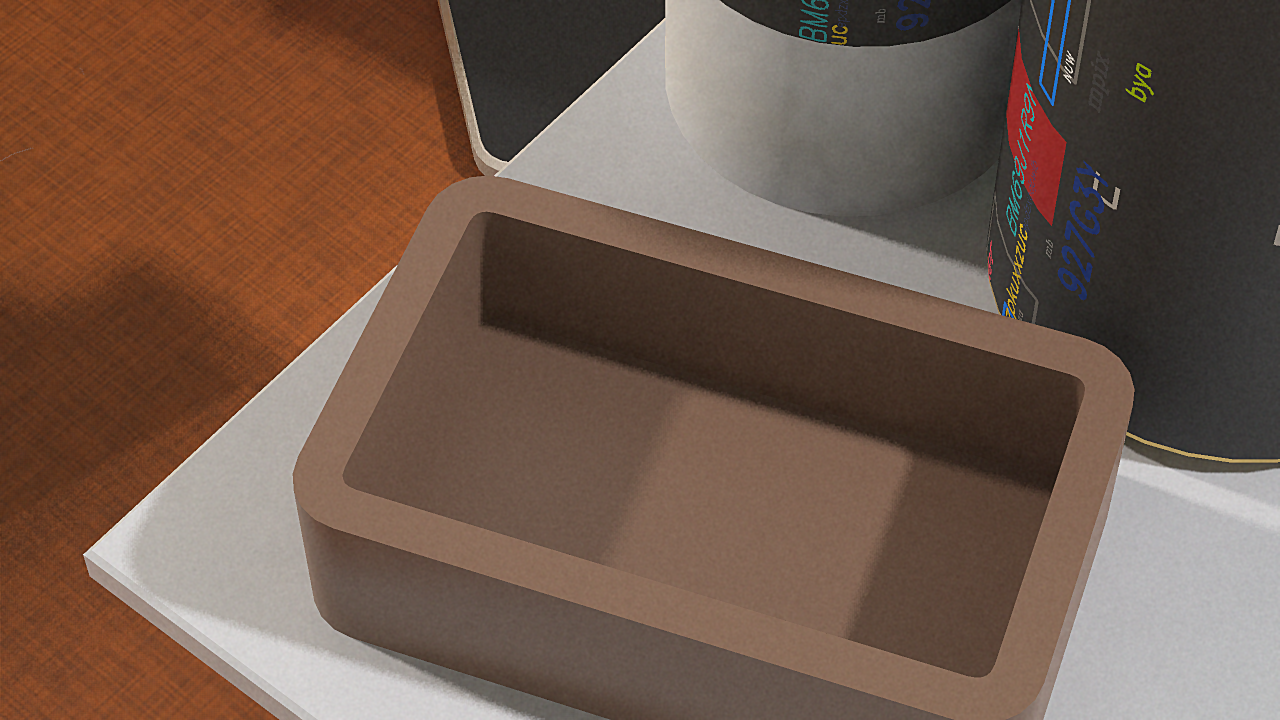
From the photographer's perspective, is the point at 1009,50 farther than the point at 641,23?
No

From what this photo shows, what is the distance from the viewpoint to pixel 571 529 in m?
0.422

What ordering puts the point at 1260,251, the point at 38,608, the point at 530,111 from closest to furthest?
the point at 1260,251
the point at 38,608
the point at 530,111

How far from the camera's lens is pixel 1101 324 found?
415 mm

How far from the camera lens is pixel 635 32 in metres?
0.715

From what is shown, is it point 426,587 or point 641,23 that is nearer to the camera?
point 426,587

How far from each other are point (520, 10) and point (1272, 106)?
37.6 centimetres

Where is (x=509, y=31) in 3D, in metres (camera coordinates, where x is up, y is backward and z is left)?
(0.081, -0.716, 0.032)

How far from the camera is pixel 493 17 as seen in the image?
0.719m

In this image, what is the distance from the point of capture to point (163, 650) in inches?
24.54

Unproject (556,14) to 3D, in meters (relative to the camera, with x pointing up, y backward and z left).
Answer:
(0.086, -0.719, 0.021)

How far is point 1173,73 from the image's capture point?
369 millimetres

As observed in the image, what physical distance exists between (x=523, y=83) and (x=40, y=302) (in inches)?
5.02

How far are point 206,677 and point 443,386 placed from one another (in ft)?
0.675

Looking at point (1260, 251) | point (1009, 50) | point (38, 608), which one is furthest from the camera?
point (38, 608)

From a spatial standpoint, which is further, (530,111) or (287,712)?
(530,111)

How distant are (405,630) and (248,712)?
216 millimetres

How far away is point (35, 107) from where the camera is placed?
715mm

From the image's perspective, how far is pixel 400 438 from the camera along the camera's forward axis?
0.420m

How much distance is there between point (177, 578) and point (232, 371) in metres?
0.249

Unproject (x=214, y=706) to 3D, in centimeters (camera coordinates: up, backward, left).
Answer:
(-7.4, -61.5, 9.0)

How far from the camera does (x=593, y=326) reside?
17.24 inches
